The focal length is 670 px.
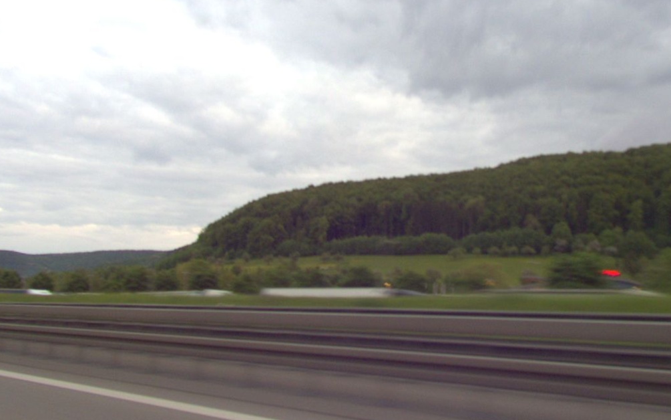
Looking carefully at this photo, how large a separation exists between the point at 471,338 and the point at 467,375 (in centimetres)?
292

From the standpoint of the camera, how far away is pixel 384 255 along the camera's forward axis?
46.4m

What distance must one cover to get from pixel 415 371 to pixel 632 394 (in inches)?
95.4

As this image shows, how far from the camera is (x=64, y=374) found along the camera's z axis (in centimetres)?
1139

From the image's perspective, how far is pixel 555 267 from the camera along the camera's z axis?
7566 centimetres

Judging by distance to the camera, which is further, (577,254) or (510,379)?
(577,254)

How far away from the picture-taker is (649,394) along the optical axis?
5.74 m

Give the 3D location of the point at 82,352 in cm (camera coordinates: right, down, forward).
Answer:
(-584, 320, 1527)

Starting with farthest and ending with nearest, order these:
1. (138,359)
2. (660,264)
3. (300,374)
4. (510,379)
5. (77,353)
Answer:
(660,264)
(77,353)
(138,359)
(300,374)
(510,379)

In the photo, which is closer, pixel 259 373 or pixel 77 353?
pixel 259 373

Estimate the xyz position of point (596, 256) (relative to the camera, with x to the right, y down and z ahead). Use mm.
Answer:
(29643, 5138, 74925)

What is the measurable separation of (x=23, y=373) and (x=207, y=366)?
124 inches

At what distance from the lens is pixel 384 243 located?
46673 millimetres

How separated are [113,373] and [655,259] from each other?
249ft

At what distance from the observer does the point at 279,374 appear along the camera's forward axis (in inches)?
432

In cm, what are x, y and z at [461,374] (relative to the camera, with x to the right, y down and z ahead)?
(136, 171, 699)

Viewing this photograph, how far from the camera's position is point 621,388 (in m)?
5.88

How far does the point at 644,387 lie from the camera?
5781mm

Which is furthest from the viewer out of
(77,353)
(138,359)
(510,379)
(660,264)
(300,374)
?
(660,264)

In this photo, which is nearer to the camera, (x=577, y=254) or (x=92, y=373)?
(x=92, y=373)

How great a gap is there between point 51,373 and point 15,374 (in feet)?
2.00

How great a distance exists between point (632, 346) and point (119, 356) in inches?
414

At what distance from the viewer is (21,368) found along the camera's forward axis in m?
12.4
